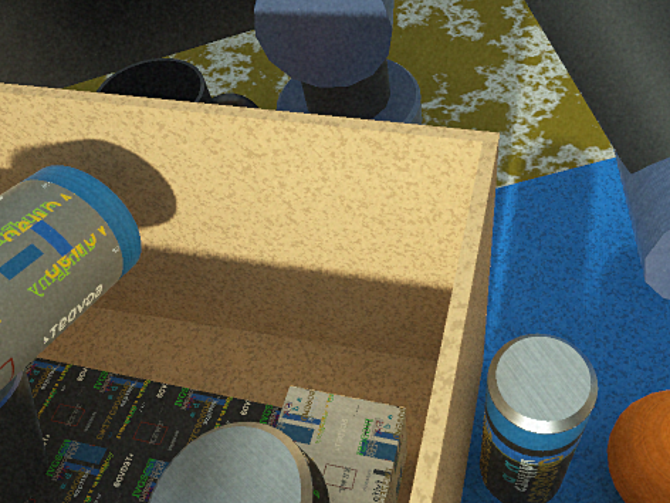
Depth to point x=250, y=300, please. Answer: ~460 millimetres
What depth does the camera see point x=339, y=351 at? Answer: ~478 millimetres
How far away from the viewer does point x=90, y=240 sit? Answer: ~312 millimetres
